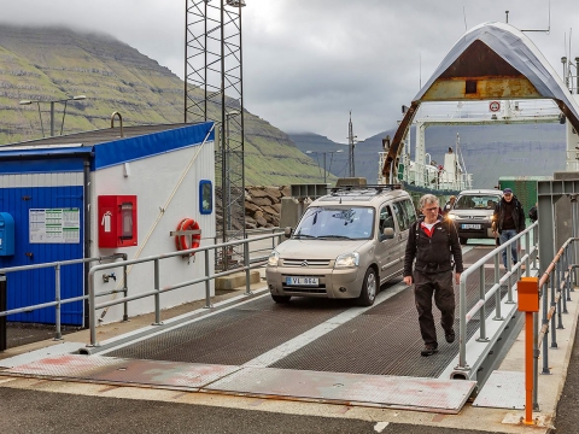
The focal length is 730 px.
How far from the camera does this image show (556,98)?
14.8 meters

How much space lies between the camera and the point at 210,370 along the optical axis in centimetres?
794

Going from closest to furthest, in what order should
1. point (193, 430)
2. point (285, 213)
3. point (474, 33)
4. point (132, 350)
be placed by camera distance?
point (193, 430)
point (132, 350)
point (474, 33)
point (285, 213)

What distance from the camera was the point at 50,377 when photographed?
7872 millimetres

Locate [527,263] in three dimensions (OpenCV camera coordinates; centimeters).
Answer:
(392, 77, 1185)

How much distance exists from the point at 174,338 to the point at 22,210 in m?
3.70

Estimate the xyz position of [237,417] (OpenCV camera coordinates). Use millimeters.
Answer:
(-456, 1749, 6341)

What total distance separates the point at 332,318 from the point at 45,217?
4.77 metres

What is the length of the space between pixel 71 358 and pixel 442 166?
147 ft

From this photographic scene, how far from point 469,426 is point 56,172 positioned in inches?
313

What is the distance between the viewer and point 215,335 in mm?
10052

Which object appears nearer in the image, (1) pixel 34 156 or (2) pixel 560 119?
(1) pixel 34 156

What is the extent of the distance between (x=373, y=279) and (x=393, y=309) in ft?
2.59

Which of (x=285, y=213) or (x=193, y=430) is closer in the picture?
(x=193, y=430)

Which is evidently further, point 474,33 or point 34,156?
point 474,33

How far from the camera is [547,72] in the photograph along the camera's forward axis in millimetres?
14944

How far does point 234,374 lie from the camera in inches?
306

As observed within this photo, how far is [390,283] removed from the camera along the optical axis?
561 inches

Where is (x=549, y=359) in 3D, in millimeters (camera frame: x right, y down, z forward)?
(3112, 1711, 8604)

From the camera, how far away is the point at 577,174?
15.1m

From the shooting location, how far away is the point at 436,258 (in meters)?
8.48

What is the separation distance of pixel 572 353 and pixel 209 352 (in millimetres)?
4642

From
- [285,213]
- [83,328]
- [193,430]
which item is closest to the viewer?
[193,430]
